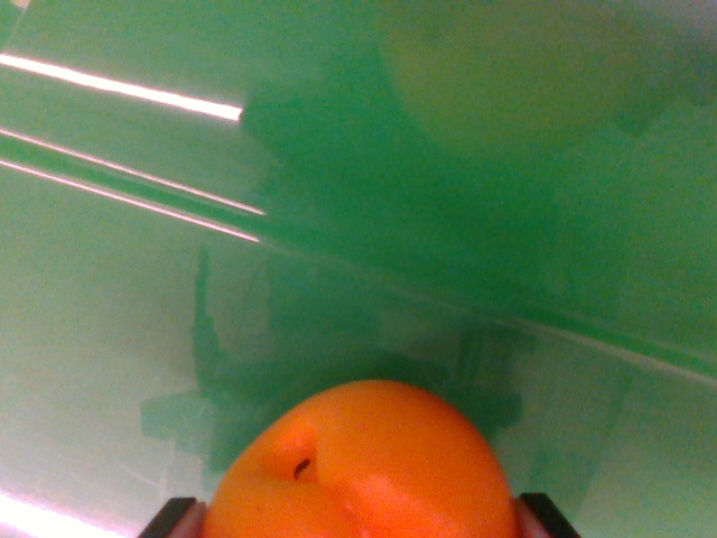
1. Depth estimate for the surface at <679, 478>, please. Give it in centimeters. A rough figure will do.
The camera is 17 centimeters from the surface at <679, 478>.
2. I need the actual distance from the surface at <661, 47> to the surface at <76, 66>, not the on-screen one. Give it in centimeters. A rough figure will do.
Straight line: 14 centimeters.
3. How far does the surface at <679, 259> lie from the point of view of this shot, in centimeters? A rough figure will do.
Close to 17 centimeters.
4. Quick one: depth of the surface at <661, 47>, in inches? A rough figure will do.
Roughly 7 inches.
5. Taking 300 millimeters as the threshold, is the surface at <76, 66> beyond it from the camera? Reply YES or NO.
NO
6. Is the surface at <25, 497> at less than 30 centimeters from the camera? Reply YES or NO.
YES
